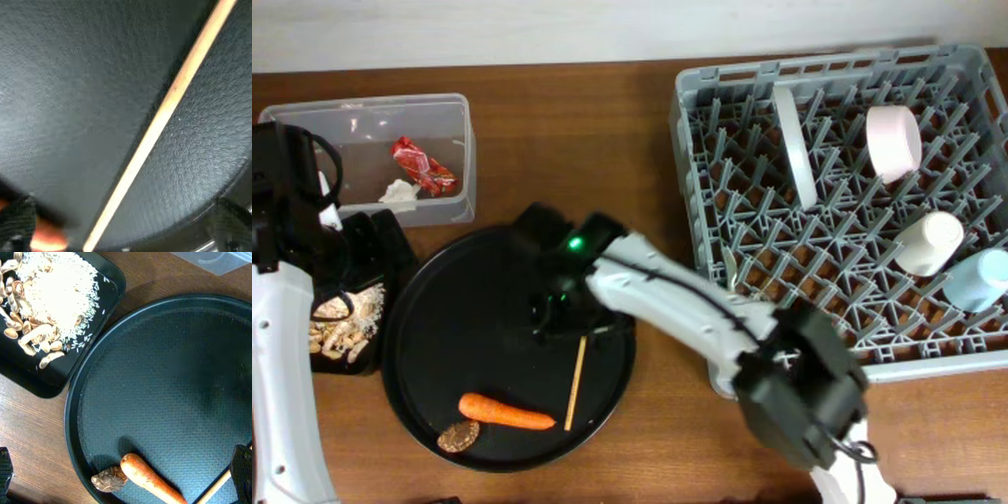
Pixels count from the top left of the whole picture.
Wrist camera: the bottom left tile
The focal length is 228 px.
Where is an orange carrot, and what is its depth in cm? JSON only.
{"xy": [151, 481], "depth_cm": 33.4}
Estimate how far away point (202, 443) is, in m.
0.347
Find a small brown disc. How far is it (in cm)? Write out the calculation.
Location: (108, 477)
Edge pixels: (96, 488), (123, 473)
Apparent span = √((123 − 96)² + (488 − 473)²) = 31 px
Real span ≈ 4.6 cm
Depth = focal length × real span / apparent span = 228 × 4.6 / 31 = 33.8 cm
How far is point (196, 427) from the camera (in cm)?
34.2
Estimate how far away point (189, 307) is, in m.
0.303
